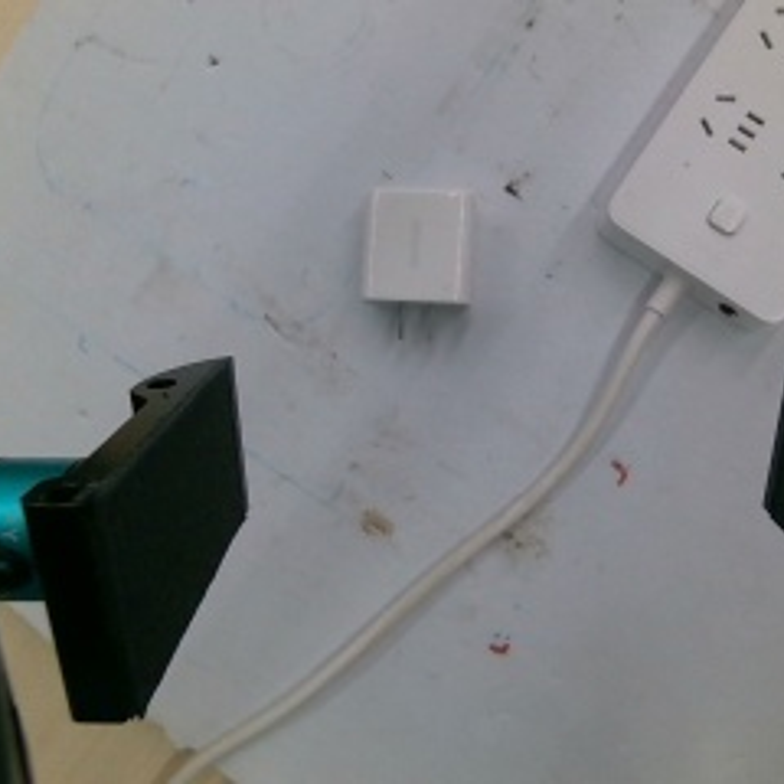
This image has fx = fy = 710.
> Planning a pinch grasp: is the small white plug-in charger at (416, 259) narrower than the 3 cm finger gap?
No
